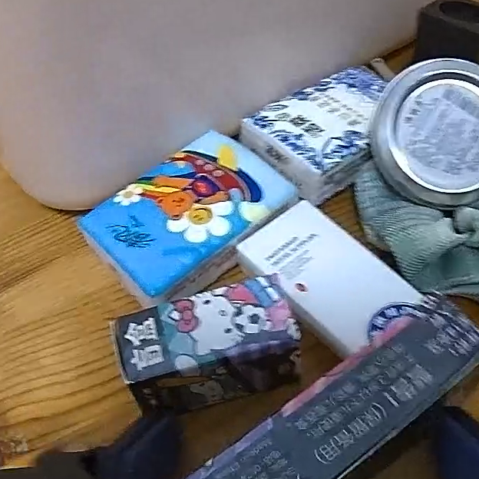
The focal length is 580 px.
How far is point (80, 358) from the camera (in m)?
0.182
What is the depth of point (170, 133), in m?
0.207
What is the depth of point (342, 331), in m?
0.173
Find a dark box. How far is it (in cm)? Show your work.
Location: (231, 341)
Endpoints: (122, 371), (296, 323)
Apparent size = √((296 - 122)² + (371 - 323)²) = 180 px
Physical size ≈ 5.1 cm
Distance = focal length · physical size / apparent size = 580 · 5.1 / 180 = 16.4 cm
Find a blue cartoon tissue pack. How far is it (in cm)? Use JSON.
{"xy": [171, 227], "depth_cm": 18.7}
